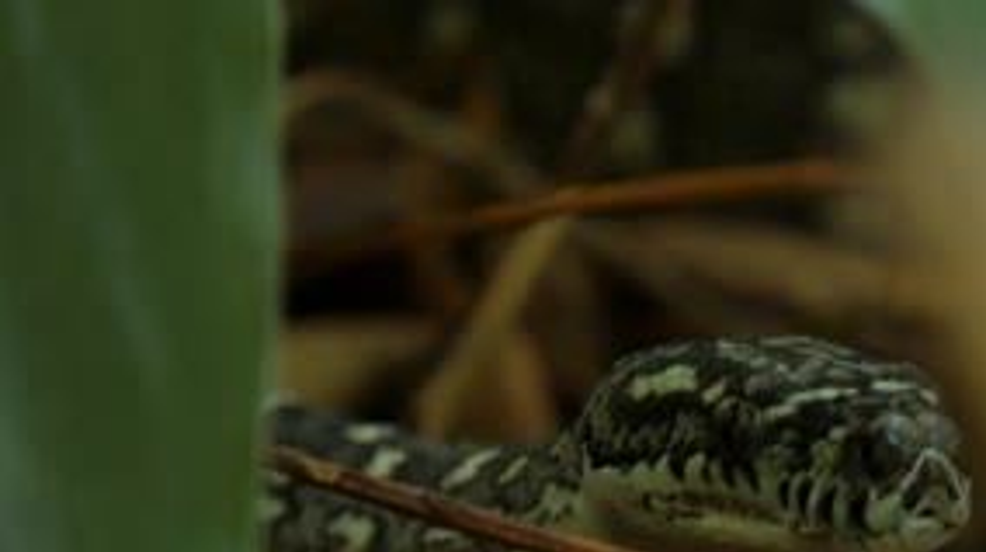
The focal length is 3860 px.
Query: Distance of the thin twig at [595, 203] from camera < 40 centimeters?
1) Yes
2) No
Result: 2) No
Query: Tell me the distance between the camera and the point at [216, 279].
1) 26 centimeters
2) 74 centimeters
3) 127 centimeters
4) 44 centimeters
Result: 4) 44 centimeters
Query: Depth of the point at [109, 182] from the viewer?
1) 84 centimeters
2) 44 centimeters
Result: 2) 44 centimeters
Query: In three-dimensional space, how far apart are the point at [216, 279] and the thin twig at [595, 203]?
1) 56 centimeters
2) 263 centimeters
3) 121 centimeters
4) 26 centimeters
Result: 4) 26 centimeters
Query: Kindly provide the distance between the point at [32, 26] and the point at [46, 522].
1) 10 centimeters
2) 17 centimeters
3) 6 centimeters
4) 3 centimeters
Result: 3) 6 centimeters
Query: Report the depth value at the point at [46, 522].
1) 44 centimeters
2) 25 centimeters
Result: 1) 44 centimeters
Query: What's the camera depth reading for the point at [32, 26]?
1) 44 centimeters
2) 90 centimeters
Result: 1) 44 centimeters
